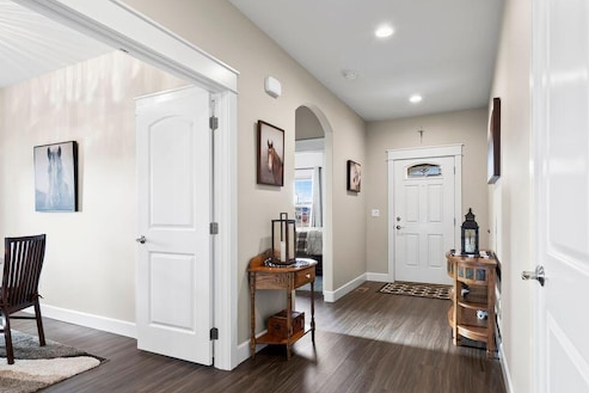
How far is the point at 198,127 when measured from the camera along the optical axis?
9.12ft

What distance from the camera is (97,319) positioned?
3539 mm

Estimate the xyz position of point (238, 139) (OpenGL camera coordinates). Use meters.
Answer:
(-0.44, 0.44, -2.79)

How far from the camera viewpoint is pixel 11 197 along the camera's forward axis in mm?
4354

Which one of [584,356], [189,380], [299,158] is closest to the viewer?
[584,356]

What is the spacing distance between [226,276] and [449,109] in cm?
441

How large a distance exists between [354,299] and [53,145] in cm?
402

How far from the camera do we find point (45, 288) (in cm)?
396

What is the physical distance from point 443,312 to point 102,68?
177 inches

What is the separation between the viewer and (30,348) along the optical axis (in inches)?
116

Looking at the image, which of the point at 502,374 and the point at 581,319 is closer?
the point at 581,319

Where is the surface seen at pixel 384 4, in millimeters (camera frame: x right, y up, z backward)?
(667, 1434, -2759)

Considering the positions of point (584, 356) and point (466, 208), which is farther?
point (466, 208)

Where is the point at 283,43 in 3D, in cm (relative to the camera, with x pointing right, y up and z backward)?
(-10, 142, -340)

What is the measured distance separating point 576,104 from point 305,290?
4571 millimetres

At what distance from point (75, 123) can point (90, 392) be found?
2746 millimetres

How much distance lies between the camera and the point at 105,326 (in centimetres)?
347

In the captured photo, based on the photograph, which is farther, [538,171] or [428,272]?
[428,272]

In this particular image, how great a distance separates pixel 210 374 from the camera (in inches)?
100

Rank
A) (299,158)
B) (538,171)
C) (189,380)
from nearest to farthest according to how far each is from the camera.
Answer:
(538,171)
(189,380)
(299,158)

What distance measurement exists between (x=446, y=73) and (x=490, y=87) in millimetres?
764

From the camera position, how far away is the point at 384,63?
12.6 ft

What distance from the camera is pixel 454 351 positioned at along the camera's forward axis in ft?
9.65
